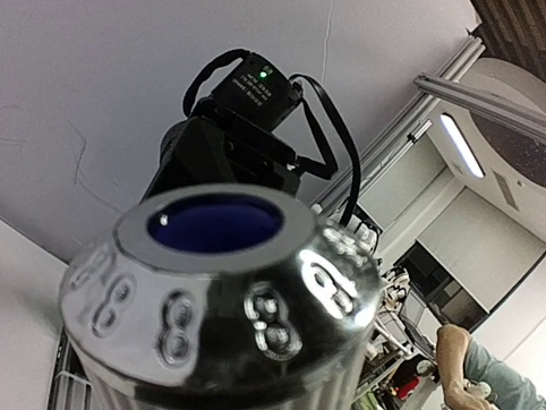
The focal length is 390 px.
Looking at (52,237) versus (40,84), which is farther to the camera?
(52,237)

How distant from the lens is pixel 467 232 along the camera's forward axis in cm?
494.2

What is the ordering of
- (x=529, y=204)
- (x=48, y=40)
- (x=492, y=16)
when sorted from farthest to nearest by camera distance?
1. (x=529, y=204)
2. (x=492, y=16)
3. (x=48, y=40)

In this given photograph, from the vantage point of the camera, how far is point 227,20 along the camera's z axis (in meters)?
0.579

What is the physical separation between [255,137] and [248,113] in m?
0.062

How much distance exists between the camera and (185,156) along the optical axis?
175 mm

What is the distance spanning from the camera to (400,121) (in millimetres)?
741

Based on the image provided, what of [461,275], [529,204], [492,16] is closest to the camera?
[492,16]

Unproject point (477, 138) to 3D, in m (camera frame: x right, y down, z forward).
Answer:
(2.159, -0.659, 3.635)

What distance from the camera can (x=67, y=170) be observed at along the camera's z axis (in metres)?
0.617

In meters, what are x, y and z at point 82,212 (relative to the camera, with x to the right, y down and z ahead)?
(-0.355, 0.017, 0.659)

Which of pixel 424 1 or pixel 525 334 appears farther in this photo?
pixel 525 334

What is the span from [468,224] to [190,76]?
5.270m

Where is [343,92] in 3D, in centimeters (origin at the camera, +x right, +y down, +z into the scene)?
(13.5, -20.9, 69.5)

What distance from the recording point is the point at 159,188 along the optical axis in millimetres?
198

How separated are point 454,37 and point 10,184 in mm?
929

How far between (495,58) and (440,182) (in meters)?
2.899

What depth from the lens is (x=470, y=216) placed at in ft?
16.438

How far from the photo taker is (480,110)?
0.586 m

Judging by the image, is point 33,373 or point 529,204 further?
point 529,204

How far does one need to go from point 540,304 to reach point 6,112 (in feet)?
16.962

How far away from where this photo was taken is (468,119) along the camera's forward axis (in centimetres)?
345.6

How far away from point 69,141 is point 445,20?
2.514 ft
